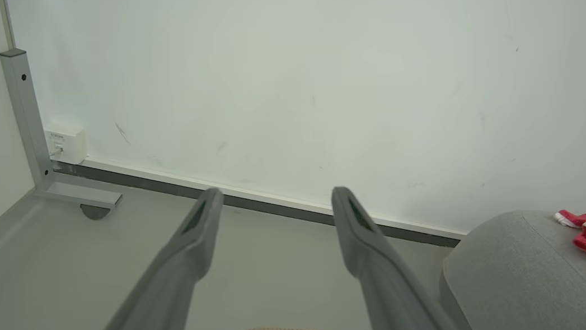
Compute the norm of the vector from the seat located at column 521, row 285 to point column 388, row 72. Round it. around 0.50m
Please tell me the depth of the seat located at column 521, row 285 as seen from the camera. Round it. around 0.50m
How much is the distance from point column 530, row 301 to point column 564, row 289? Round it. around 0.05m
